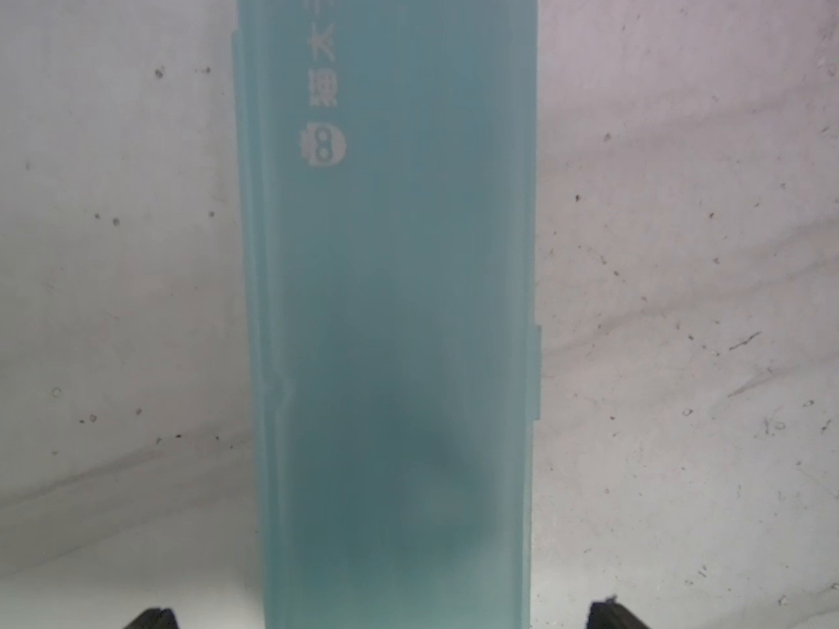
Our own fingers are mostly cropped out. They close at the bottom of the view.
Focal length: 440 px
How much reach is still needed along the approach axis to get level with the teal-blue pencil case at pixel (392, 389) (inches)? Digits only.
1.9
